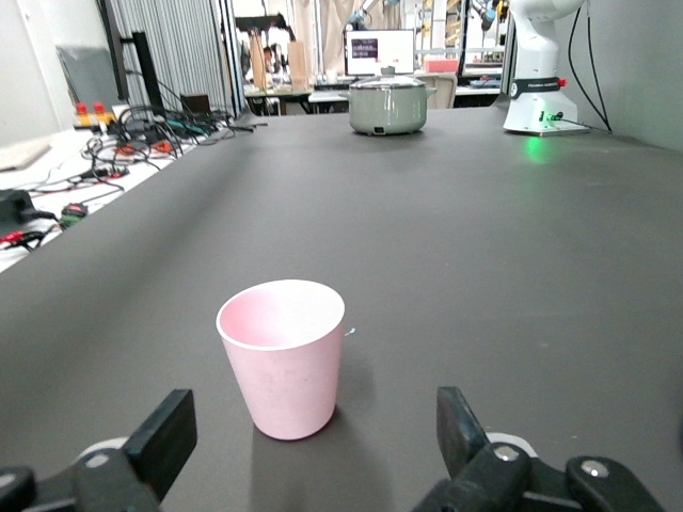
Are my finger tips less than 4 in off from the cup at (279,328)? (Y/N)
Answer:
N
